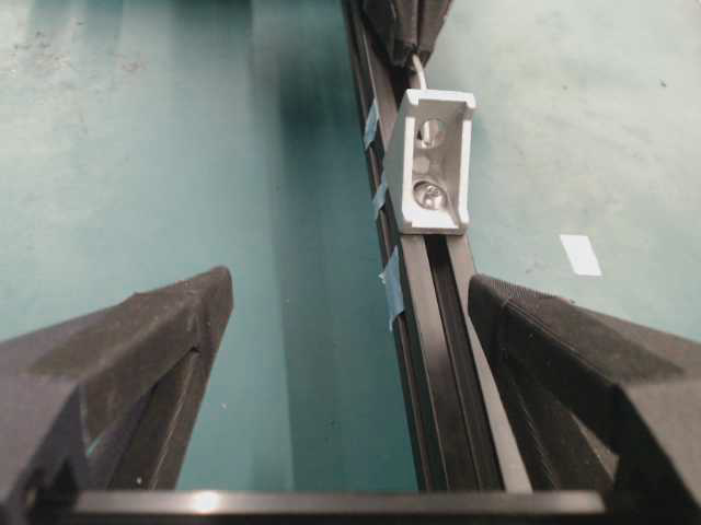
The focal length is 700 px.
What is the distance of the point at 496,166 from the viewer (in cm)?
26.6

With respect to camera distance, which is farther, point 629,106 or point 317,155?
point 629,106

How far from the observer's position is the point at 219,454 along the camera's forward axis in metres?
0.18

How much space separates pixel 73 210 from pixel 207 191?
4.2cm

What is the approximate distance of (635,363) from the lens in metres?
0.10

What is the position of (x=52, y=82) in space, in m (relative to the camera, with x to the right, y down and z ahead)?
(-0.104, -0.064, 0.252)

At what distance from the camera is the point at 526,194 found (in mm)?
260

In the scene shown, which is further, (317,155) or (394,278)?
(317,155)

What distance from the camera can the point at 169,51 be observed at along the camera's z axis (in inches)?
10.78

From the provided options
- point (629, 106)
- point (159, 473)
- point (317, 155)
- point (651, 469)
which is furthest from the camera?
point (629, 106)

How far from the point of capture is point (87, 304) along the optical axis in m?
0.20

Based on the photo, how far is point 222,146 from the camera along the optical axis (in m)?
0.25

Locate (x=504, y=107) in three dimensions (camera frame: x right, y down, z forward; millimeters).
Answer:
(69, -63, 290)

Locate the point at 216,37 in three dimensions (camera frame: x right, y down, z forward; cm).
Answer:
(-5.0, -9.0, 28.5)

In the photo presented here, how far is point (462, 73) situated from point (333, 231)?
112mm

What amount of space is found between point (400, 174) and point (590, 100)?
0.16m

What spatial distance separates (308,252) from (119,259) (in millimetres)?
58

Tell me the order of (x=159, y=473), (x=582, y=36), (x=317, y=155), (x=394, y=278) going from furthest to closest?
(x=582, y=36)
(x=317, y=155)
(x=394, y=278)
(x=159, y=473)

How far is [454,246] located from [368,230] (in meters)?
0.05

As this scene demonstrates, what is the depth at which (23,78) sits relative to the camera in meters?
0.25

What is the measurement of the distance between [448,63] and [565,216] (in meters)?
0.09

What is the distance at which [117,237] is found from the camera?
21.4 cm
